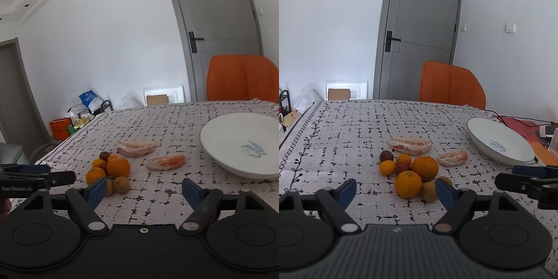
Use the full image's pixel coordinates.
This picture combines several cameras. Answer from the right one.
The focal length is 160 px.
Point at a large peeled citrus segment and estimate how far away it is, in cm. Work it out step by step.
Location: (410, 146)
Edges: (389, 145), (430, 147)
Apparent span = √((430 - 389)² + (147 - 145)²) = 41 px
Physical span ≈ 7.9 cm
Depth = focal length × physical span / apparent span = 160 × 7.9 / 41 = 30.8 cm
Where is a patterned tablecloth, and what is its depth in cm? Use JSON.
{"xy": [355, 137], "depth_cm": 31.7}
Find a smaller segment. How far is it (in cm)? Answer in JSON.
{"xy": [452, 158], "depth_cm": 27.5}
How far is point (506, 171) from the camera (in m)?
0.283
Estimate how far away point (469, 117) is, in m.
0.499
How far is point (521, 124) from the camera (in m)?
0.597
